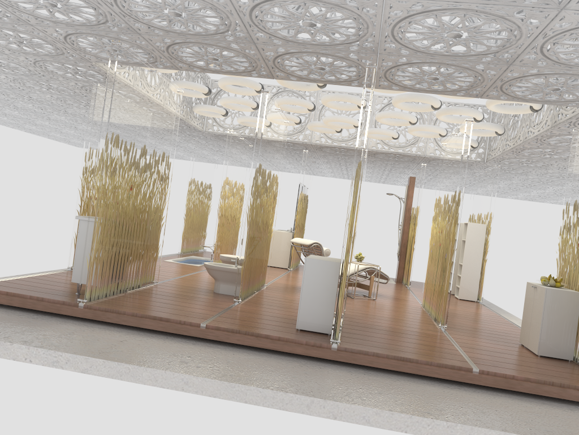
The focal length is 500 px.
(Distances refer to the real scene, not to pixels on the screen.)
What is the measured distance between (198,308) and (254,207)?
56.7 inches

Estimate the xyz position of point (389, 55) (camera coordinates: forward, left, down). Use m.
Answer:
(4.88, -0.98, -1.58)

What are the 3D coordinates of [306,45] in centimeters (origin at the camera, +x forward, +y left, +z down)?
(489, -16, -168)

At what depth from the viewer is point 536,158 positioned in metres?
9.22

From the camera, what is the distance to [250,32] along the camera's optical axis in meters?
4.74

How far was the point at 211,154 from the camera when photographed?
40.5 feet

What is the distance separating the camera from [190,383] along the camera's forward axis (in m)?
3.75

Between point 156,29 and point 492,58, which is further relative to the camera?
point 156,29

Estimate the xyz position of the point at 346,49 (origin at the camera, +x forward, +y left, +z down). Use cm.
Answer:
(487, -56, -163)

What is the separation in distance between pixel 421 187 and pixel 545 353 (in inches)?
227

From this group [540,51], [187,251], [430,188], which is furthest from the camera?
[430,188]

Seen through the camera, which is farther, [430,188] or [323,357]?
[430,188]

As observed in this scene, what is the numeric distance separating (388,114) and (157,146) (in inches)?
161

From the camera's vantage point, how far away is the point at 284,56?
17.5 ft

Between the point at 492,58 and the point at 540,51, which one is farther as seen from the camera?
the point at 492,58

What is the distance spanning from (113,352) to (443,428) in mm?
2589

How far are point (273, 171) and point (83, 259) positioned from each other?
3033mm

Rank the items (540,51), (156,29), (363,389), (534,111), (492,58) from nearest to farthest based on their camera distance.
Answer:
(363,389), (540,51), (492,58), (156,29), (534,111)

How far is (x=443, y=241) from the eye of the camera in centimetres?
669

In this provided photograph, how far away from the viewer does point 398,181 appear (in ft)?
54.4

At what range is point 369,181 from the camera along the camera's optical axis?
58.4 feet

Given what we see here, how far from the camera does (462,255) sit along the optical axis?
32.3ft

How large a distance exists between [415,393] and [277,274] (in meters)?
5.86
